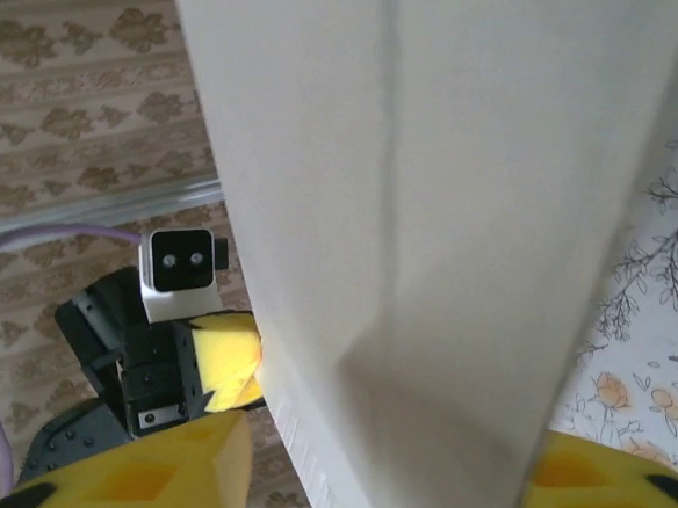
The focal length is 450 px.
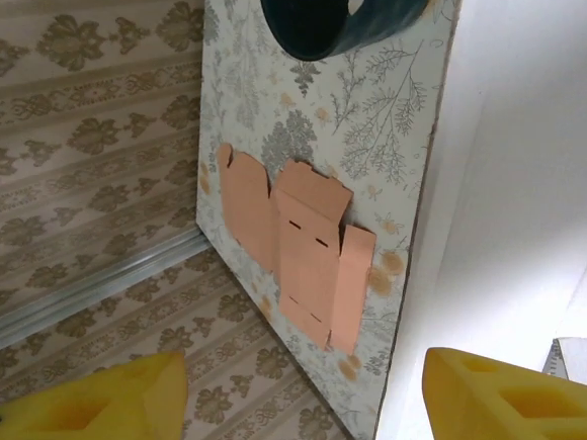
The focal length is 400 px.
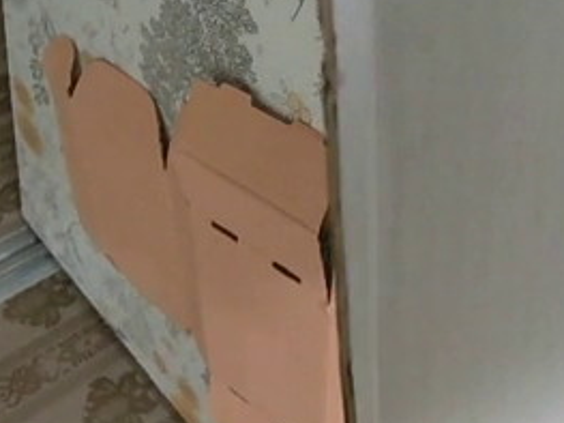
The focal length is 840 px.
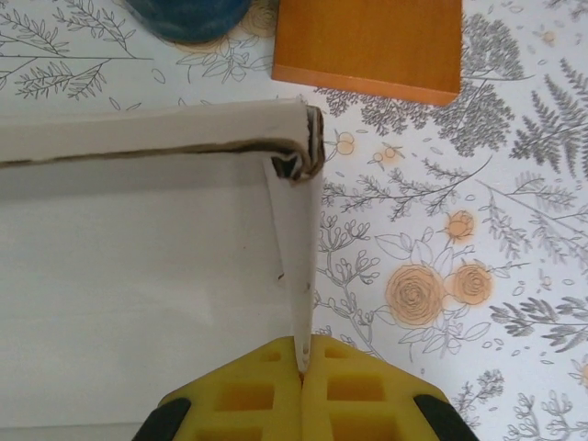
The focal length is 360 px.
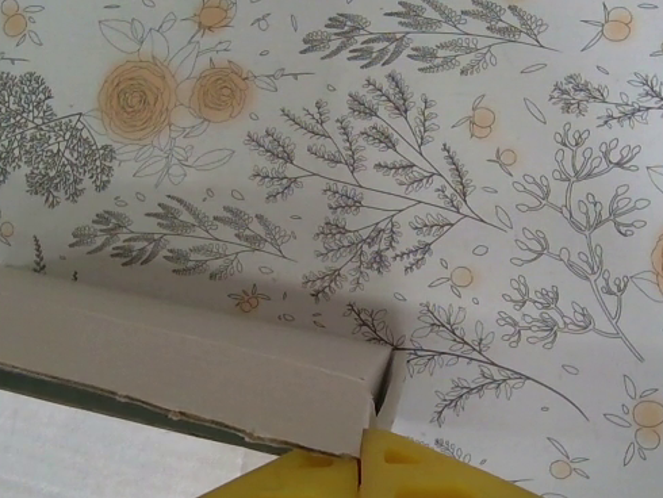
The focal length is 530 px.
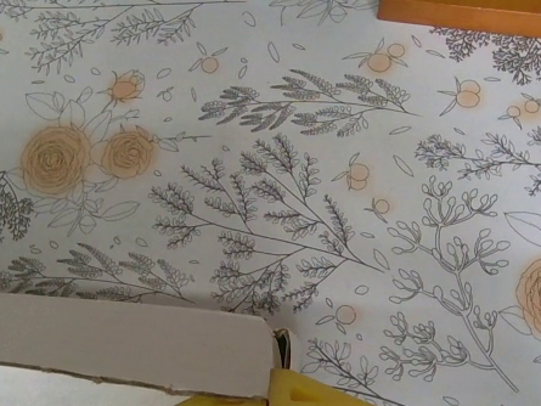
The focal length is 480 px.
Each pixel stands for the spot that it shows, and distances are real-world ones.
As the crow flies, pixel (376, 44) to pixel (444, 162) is 0.072m.
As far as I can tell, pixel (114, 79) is 0.263m from the camera.
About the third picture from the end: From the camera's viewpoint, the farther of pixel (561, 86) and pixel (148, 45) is pixel (561, 86).
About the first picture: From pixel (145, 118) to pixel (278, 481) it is 0.621m.
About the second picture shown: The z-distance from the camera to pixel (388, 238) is 0.403m.
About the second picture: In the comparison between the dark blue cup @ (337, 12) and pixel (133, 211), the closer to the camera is the dark blue cup @ (337, 12).
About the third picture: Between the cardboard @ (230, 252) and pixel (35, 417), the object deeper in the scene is pixel (35, 417).
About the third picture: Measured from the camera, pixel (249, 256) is 0.443m away.
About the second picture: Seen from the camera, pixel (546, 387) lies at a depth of 0.070m.
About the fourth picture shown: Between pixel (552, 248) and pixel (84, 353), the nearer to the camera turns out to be pixel (84, 353).
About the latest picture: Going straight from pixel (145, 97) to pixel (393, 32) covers 0.137m.
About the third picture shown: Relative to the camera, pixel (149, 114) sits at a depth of 0.499m.
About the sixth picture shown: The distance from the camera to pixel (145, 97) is 0.258m.
